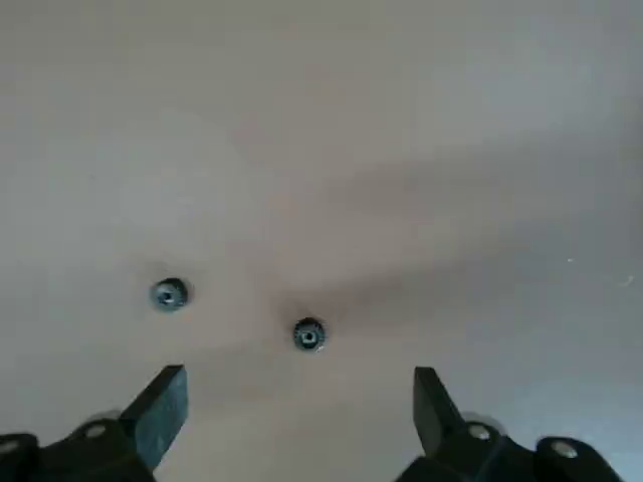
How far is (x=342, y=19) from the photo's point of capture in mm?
237

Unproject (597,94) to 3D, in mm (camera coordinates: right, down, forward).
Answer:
(176, -97, 248)

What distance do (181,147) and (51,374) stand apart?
0.183 meters

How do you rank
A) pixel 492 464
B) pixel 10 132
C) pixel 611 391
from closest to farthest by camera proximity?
pixel 492 464 < pixel 10 132 < pixel 611 391

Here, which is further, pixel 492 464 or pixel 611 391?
pixel 611 391

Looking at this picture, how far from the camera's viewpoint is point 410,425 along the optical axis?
0.282 metres

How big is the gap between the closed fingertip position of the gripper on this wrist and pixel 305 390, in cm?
13.0

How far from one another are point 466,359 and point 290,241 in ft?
0.491

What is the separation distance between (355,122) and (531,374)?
0.217 m

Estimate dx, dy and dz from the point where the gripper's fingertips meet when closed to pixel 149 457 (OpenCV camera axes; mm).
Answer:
(-41, 10, -46)

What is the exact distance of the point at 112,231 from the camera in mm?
255

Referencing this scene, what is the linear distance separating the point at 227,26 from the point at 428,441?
0.244m

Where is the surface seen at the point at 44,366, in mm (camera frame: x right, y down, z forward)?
(-194, 83, 268)

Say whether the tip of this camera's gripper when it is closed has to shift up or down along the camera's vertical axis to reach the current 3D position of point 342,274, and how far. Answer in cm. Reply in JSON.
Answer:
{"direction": "up", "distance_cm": 3.2}

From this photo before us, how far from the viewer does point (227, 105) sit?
243 millimetres

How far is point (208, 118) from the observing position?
0.244m

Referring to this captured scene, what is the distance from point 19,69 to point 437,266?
11.47 inches

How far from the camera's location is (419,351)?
273mm

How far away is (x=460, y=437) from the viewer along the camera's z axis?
94mm

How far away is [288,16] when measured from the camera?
236mm

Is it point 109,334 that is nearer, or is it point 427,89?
point 427,89

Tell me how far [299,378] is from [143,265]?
13.2 cm

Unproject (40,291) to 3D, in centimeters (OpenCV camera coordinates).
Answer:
(-19.0, 3.0, 26.0)

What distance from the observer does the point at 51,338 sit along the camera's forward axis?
0.871ft

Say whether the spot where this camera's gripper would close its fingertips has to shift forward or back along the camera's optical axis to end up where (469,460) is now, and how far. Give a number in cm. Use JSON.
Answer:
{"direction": "back", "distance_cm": 7.1}

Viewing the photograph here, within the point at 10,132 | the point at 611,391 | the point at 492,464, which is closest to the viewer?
the point at 492,464

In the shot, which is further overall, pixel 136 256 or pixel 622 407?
pixel 622 407
